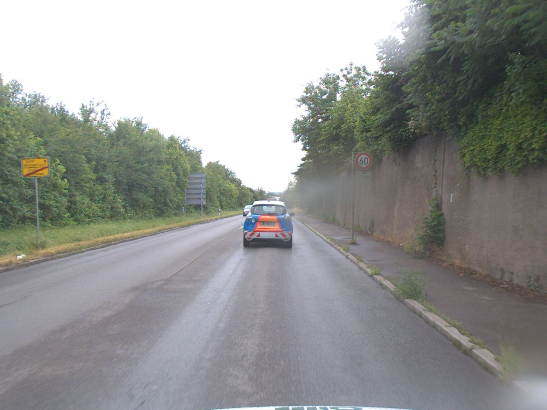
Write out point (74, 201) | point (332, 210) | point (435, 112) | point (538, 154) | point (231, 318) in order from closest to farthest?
point (231, 318), point (538, 154), point (435, 112), point (74, 201), point (332, 210)

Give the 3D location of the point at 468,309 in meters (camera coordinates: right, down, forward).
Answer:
(2.69, 1.38, 7.54)

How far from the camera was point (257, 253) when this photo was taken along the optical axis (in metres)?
16.5

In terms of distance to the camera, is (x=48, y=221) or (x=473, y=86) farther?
(x=48, y=221)

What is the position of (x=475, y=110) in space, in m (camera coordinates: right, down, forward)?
(4.33, -1.93, 11.71)

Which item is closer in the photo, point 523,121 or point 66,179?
point 523,121

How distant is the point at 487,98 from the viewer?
36.3 ft

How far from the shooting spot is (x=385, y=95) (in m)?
17.8

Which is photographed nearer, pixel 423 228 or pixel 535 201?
pixel 535 201

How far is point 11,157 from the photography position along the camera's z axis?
22.5m

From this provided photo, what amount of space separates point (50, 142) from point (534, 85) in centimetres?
2474

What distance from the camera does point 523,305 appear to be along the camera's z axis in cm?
772

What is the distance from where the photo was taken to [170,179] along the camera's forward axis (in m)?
53.7

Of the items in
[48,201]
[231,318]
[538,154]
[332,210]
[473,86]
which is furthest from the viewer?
[332,210]

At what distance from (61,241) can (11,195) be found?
2861mm

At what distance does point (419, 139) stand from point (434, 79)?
424 centimetres

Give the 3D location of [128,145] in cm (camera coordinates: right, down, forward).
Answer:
(-1116, -441, 4276)

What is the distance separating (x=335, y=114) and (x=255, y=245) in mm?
24593

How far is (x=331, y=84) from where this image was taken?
147 ft

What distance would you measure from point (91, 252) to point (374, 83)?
10.9 m

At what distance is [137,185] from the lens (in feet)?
140

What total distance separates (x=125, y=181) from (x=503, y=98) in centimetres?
3176

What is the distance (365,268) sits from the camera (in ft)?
42.3
